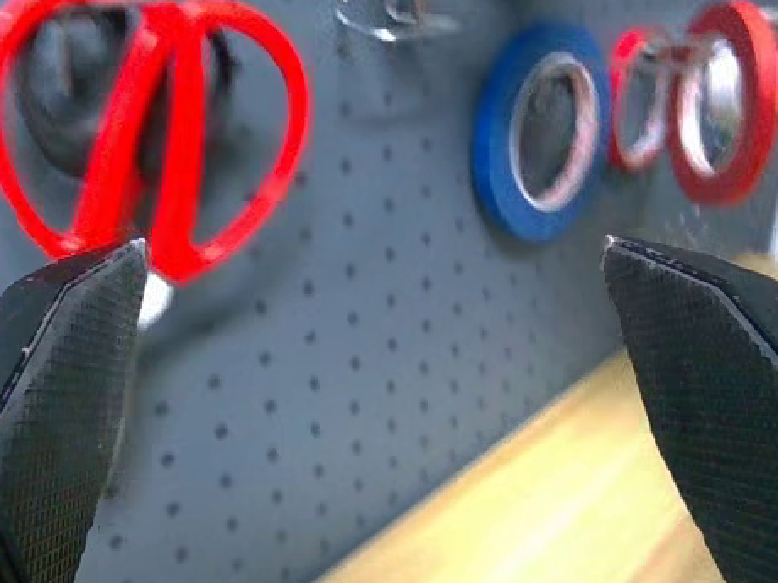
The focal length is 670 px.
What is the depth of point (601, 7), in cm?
36.9
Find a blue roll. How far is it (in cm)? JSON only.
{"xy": [542, 41], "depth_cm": 32.5}
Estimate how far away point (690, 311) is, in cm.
8.2
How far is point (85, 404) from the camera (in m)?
0.080
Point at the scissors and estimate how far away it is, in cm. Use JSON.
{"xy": [166, 41], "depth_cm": 17.9}
